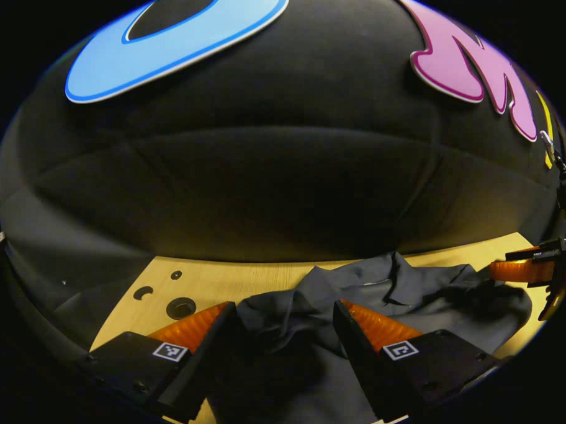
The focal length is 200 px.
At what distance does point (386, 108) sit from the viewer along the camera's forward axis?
13.9cm

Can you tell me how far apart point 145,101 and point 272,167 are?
6.16 inches

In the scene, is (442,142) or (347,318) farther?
(442,142)

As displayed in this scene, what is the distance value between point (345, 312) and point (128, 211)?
327 mm

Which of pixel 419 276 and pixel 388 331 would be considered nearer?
pixel 388 331

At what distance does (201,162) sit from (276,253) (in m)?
0.202

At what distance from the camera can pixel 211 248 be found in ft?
1.048

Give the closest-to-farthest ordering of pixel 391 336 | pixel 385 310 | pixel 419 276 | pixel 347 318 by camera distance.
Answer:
pixel 391 336 < pixel 347 318 < pixel 385 310 < pixel 419 276

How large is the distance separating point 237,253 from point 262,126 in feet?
0.794

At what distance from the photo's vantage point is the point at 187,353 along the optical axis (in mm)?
62

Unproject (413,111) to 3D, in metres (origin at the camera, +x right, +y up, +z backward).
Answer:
(0.123, 0.110, -0.135)

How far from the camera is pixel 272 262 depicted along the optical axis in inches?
13.80

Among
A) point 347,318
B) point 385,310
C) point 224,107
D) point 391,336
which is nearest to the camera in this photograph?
point 391,336

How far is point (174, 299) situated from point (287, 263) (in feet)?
0.730

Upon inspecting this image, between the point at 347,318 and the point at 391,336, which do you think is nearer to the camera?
the point at 391,336

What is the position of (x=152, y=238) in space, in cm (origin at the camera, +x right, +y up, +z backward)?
(-24.2, -5.5, -30.7)

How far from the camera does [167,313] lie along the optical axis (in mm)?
244

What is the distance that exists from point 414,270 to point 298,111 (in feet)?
1.055

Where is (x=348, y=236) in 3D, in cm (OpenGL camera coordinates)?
(9.5, -4.0, -27.5)

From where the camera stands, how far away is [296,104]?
5.70 inches

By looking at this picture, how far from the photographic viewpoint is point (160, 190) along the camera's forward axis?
21.5cm

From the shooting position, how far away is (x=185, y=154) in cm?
17.9

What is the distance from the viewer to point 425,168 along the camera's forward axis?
0.179 m
